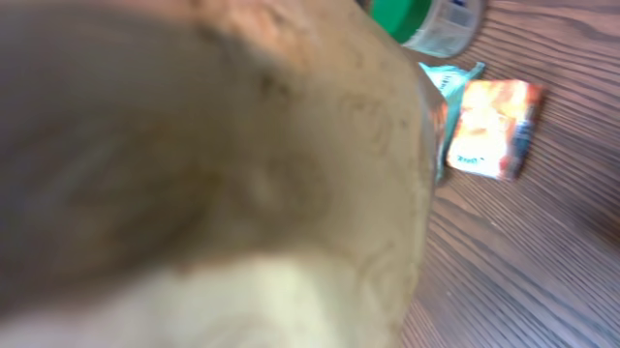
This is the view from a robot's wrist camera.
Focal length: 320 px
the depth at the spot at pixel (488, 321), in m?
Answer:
0.253 metres.
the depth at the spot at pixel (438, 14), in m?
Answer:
0.269 metres.
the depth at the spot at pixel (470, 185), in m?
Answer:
0.283 metres.
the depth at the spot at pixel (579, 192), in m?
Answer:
0.205 metres.
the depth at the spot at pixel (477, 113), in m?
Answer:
0.251 metres.
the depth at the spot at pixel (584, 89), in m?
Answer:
0.209 metres.
